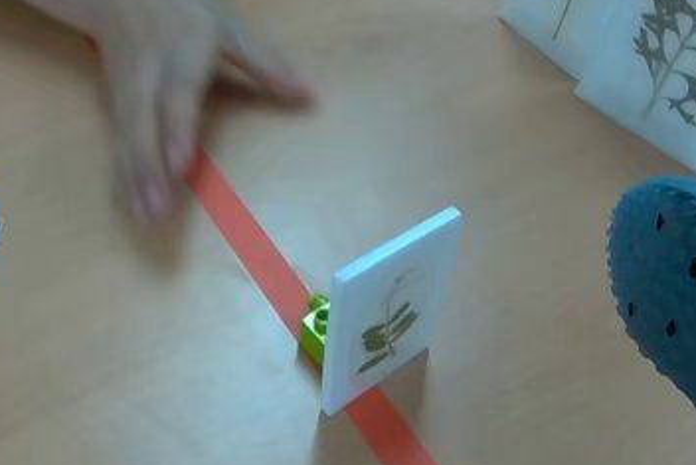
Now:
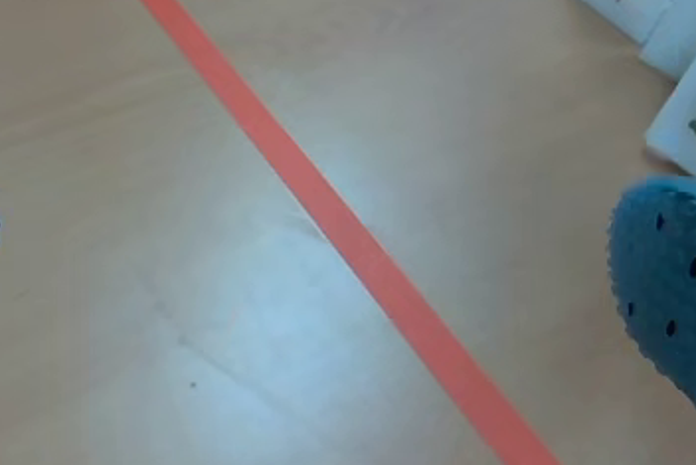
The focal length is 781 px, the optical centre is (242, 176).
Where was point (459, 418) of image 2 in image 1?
[370, 456]
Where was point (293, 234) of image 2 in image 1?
[220, 275]
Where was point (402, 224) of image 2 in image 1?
[328, 264]
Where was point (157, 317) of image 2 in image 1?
[82, 358]
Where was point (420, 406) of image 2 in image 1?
[332, 445]
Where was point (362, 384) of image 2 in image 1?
[277, 423]
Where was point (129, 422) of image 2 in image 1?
[48, 462]
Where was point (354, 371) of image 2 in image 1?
[270, 410]
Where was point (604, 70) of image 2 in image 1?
[539, 106]
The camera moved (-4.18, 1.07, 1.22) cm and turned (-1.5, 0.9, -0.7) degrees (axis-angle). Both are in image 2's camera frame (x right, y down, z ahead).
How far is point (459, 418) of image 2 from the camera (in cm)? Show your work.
In image 1: (370, 456)
Lens distortion: small
Corrected for the turn = (370, 456) rotated by (1.5, -0.9, 0.7) degrees = (353, 434)
Disparity in x = 353 − 459 = -106 px
Pixels from centre = 353 − 242 = 111 px
Depth = (focal length × move right − pixels from centre × move ahead) / disparity = (781 × (-4.18) − 111 × 1.22) / (-106) = (-3264.58 − 135.42) / (-106) = -3400 / (-106) = 32.1 cm
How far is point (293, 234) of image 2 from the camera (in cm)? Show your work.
In image 1: (220, 275)
Lens distortion: small
Corrected for the turn = (220, 275) rotated by (1.5, -0.9, 0.7) degrees = (207, 254)
Disparity in x = 207 − 293 = -86 px
Pixels from centre = 207 − 242 = -35 px
Depth = (focal length × move right − pixels from centre × move ahead) / disparity = (781 × (-4.18) − (-35) × 1.22) / (-86) = (-3264.58 − (-42.7)) / (-86) = -3221.88 / (-86) = 37.5 cm
